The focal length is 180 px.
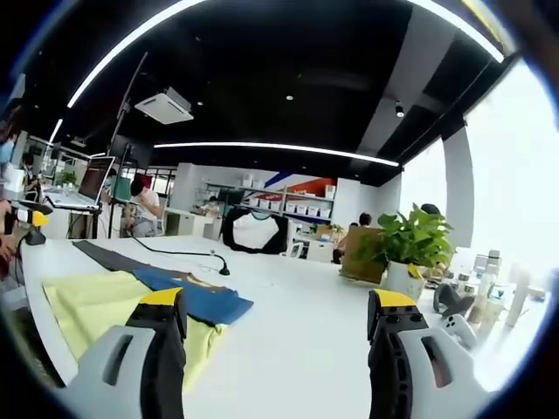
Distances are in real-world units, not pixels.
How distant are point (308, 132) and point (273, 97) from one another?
4.231 ft

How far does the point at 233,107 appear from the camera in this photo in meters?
3.201

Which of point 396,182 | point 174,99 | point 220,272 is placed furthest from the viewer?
point 396,182

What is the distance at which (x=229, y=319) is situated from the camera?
30.2 cm

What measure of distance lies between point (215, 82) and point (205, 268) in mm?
3037

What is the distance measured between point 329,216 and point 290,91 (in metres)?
3.572

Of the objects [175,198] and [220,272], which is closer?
[220,272]

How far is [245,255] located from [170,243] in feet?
1.348

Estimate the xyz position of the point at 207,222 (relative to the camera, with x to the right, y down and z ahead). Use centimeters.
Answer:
(-155.6, 29.4, 388.7)

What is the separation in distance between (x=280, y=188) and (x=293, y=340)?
5451 millimetres

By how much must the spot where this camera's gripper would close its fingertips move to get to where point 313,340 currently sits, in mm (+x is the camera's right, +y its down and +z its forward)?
(56, 194, 154)

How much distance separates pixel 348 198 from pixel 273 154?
2565 mm

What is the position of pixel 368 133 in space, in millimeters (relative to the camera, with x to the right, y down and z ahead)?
(1651, -1384, 2869)

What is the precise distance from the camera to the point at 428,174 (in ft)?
8.062

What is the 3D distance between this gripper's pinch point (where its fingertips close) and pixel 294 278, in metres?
0.602

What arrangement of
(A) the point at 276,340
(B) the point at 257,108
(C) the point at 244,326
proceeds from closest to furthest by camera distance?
(A) the point at 276,340 → (C) the point at 244,326 → (B) the point at 257,108

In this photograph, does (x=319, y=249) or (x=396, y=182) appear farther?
(x=396, y=182)

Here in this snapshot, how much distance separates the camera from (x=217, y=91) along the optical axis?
2.657 m

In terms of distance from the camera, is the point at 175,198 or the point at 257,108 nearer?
the point at 257,108

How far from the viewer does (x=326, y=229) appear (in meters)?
3.091

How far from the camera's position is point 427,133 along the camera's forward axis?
7.132 ft

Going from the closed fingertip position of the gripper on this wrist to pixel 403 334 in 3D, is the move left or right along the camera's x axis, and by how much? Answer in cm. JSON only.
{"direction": "right", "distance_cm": 4.5}

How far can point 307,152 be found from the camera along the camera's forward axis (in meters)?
4.819

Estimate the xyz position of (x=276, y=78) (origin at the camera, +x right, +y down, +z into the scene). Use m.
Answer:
(-0.016, -1.961, 2.258)

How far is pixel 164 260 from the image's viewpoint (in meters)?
0.558

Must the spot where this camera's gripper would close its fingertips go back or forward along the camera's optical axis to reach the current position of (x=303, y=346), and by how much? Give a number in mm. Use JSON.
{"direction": "forward", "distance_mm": 129}

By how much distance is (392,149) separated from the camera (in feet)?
11.007
